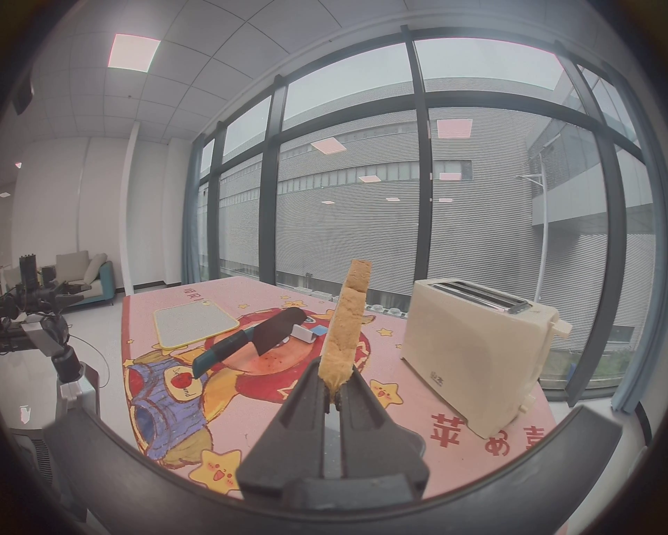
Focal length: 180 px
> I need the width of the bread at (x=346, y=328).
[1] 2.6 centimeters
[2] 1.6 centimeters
2
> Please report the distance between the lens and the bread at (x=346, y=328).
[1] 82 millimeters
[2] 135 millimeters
1
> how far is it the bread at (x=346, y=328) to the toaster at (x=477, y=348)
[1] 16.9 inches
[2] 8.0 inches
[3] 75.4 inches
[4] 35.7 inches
2
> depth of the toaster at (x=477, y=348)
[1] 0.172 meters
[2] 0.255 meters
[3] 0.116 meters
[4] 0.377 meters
1
